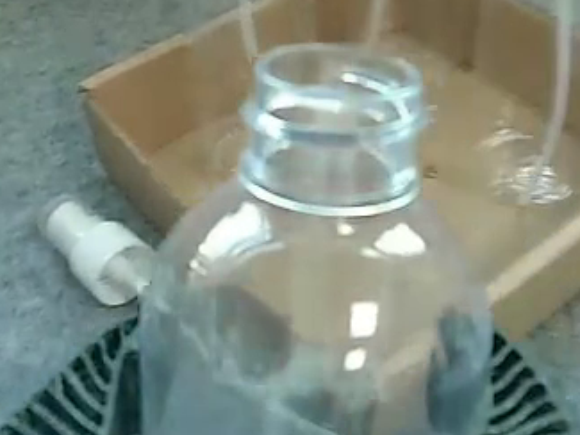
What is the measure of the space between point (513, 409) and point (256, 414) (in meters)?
0.032

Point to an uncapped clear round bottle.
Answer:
(318, 280)

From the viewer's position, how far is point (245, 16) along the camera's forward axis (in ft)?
0.775

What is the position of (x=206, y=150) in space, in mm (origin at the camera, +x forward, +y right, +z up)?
(294, -31, 25)

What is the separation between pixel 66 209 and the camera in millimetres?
269

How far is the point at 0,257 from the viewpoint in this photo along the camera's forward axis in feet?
0.904

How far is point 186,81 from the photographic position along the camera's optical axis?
29.3cm

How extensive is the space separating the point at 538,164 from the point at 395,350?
20.7cm

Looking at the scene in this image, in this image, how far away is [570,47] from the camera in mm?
244

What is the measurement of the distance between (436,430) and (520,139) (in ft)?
0.705

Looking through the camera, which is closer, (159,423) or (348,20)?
(159,423)

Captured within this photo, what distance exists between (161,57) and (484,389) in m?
0.202

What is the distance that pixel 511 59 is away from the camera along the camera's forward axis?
0.950 ft

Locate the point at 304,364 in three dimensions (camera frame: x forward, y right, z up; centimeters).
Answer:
(10.1, 0.2, -1.8)

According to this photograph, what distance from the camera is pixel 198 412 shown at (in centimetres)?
10.9

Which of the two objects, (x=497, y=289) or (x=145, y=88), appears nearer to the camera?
(x=497, y=289)

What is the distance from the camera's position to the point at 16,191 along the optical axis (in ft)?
0.975

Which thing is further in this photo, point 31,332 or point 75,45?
point 75,45
